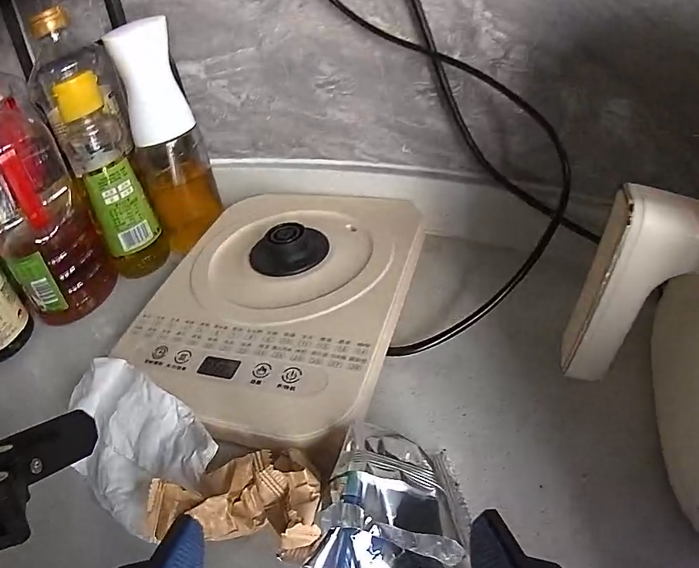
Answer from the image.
Input: Ranking point <192, 253> and point <592, 391> by distance from the camera, which comes out farther?
(1) point <592, 391>
(2) point <192, 253>
Output: 2
Input: Which has more distance from the camera: point <634, 99> or point <8, 347>?
(1) point <8, 347>
(2) point <634, 99>
Output: 1
Input: Is the camera closer to point <89, 325> than to point <545, 405>?
(1) No
(2) Yes
Output: 1
Input: Please compute the straight-line distance between point <592, 391> and point <634, 99>.
(1) 0.097 m
(2) 0.197 m
(3) 0.399 m
(4) 0.048 m
Output: 2
